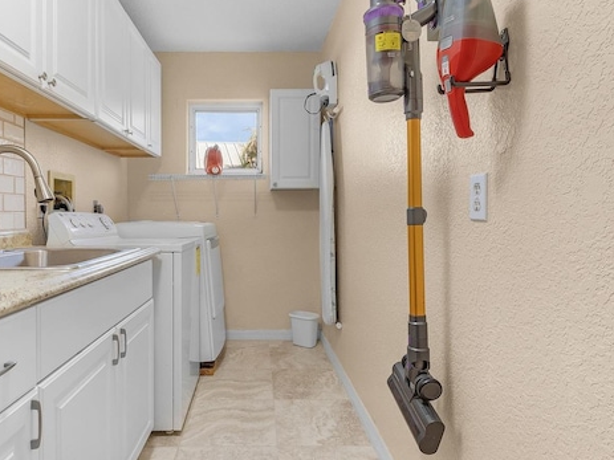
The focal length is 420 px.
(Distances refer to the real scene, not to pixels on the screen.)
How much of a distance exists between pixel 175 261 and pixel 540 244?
5.23 ft

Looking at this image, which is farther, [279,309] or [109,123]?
[279,309]

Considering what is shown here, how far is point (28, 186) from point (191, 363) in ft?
4.08

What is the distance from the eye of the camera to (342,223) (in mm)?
2707

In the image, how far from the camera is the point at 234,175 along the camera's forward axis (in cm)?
348

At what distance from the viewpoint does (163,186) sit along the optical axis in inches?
136

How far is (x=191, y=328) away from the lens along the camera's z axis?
2315 millimetres

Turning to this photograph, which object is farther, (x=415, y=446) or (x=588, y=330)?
(x=415, y=446)

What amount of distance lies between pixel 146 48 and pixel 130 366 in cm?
219

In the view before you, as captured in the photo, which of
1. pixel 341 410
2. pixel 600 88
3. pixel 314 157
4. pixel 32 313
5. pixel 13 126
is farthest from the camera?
pixel 314 157

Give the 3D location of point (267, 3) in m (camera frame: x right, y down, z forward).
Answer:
(-0.26, -1.46, 2.73)

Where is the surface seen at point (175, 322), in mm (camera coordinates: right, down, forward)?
(-637, 448, 1993)

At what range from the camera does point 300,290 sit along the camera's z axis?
3.60 m

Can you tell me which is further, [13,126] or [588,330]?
[13,126]

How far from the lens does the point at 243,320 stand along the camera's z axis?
3559 mm

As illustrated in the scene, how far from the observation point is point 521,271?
34.2 inches

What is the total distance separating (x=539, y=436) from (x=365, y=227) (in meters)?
1.37

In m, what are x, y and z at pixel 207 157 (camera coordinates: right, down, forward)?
(-0.82, -0.59, 3.39)

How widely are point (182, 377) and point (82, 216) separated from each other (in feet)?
3.32

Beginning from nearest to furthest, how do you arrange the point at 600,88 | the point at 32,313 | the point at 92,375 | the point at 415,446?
the point at 600,88 → the point at 32,313 → the point at 92,375 → the point at 415,446

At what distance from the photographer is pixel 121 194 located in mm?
3348

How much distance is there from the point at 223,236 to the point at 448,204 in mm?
2590

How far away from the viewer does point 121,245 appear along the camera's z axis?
2007 millimetres
